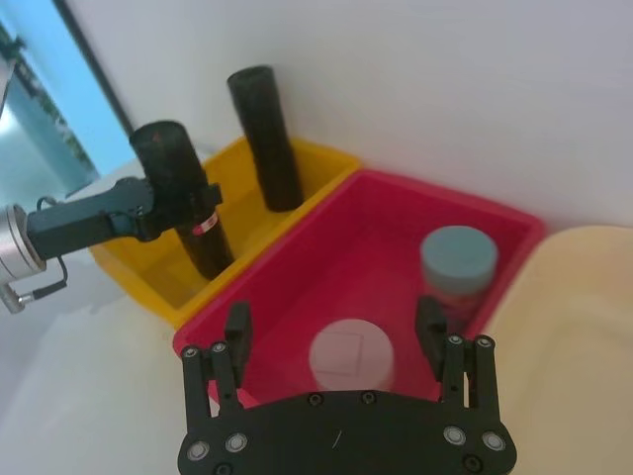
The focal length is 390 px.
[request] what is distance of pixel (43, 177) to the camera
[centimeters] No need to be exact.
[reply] The depth is 168 centimeters.
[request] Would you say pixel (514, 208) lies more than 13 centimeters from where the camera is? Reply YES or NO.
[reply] YES.
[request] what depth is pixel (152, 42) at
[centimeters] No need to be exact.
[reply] The camera is 53 centimeters from pixel (152, 42).
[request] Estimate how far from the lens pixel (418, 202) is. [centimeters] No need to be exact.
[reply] 35 centimeters.
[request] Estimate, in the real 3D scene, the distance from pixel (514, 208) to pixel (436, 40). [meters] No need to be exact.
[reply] About 0.15 meters apart.
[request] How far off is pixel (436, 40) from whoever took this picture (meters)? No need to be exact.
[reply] 0.28 meters, roughly.
